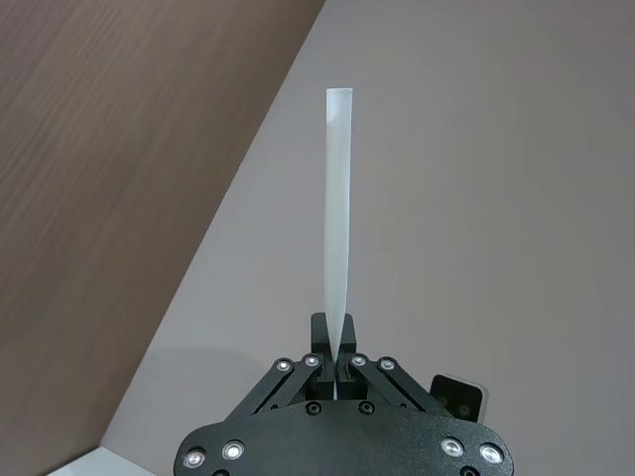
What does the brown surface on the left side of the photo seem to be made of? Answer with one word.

Wood

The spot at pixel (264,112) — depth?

As far as I can tell, the spot at pixel (264,112) is 0.812 m from the camera.

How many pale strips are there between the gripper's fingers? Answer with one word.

One

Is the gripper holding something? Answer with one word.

Yes

